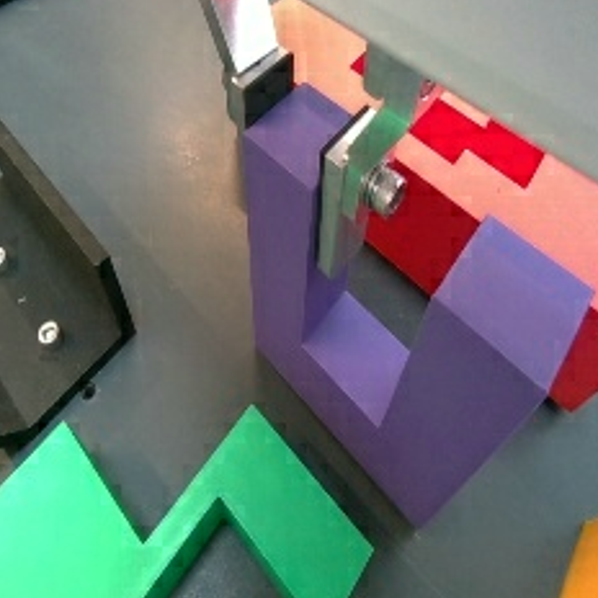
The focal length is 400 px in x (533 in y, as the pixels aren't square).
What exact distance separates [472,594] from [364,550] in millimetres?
61

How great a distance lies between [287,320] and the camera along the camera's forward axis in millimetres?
184

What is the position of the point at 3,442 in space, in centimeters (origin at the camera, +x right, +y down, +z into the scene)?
(-12.5, 4.6, 16.3)

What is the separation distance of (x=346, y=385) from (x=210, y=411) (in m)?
0.07

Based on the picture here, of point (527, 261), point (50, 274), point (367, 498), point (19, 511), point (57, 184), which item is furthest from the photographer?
point (57, 184)

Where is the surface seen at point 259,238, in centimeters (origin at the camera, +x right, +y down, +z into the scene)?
(-1.6, -1.9, 16.5)

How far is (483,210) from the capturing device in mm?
186

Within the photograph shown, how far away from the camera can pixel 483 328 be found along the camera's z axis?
106mm

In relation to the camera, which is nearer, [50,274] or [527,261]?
[527,261]

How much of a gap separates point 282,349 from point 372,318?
46mm

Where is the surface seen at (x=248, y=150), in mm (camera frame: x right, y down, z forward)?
(-18, -39, 140)

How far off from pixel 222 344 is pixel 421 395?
4.21 inches

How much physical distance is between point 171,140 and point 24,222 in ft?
0.32

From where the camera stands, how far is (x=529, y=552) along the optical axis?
0.18 m

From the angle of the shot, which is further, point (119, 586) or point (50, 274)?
point (50, 274)

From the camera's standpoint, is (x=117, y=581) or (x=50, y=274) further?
(x=50, y=274)

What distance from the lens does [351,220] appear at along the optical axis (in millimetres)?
129

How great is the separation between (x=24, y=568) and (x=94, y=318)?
0.09 m

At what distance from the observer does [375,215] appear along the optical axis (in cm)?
22.4

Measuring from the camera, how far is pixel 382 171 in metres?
0.12

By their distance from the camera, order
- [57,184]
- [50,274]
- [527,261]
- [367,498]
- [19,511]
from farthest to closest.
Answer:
[57,184] > [50,274] > [367,498] > [19,511] > [527,261]

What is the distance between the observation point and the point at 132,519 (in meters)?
0.17

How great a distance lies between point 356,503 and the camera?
0.592ft
